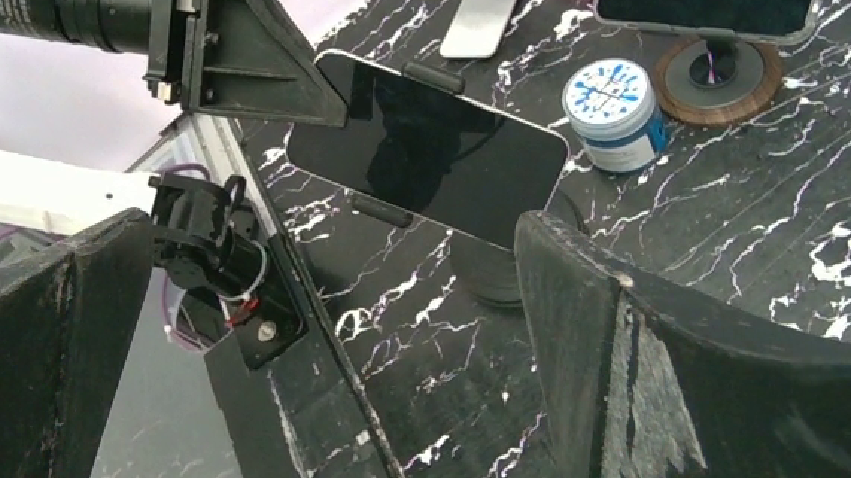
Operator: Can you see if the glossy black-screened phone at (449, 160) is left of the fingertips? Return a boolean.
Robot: false
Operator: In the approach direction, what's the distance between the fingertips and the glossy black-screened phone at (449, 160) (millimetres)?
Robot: About 142 mm.
